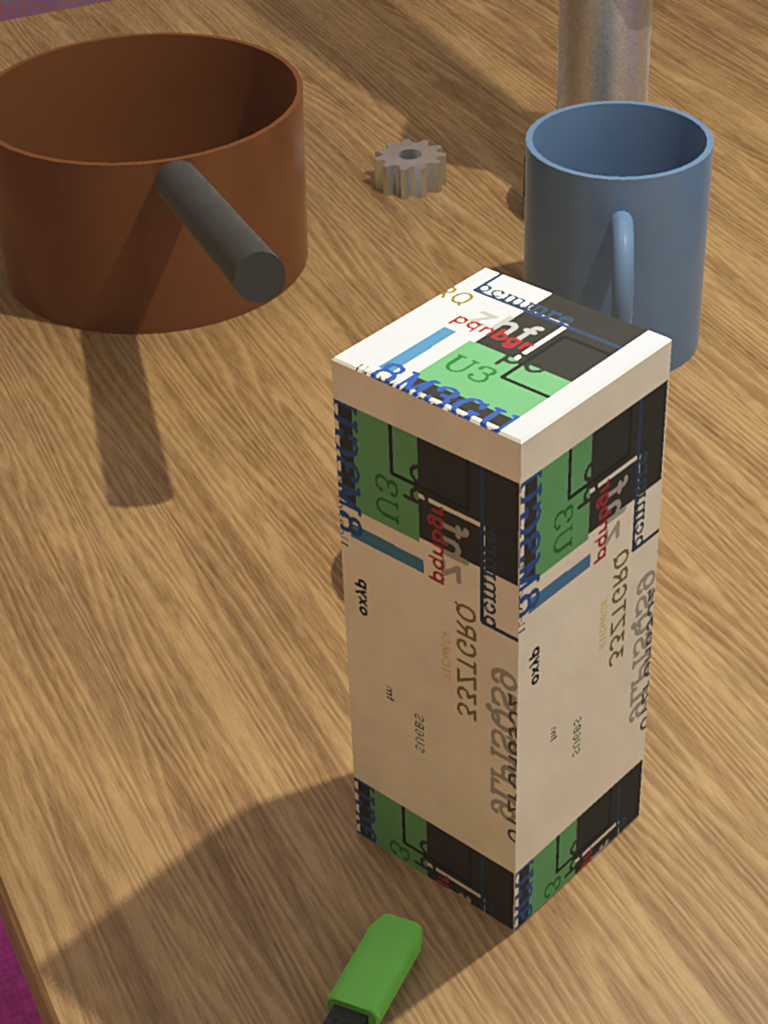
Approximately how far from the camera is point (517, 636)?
557 mm

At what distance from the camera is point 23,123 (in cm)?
102.7

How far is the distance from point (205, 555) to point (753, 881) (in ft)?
0.92

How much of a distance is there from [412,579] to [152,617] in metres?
0.22

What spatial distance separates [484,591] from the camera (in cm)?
55.8

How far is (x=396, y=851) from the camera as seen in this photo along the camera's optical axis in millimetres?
658

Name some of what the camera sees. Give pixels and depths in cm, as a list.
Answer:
- gear (410, 169): 107.3 cm
- pot (122, 215): 92.2 cm

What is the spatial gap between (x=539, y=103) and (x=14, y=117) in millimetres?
342

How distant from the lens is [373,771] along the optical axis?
0.65 m

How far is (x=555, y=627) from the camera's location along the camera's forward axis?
572mm

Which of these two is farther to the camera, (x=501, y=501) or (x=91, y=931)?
(x=91, y=931)

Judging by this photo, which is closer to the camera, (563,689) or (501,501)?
(501,501)

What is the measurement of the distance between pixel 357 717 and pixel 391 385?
0.461 feet

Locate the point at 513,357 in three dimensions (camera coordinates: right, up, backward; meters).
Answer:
(0.038, 0.045, -0.553)

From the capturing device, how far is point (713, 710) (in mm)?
718

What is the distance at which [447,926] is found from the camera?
63.4 centimetres

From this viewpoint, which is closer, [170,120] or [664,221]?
[664,221]

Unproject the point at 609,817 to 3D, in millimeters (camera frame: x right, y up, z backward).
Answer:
(78, -106, -655)
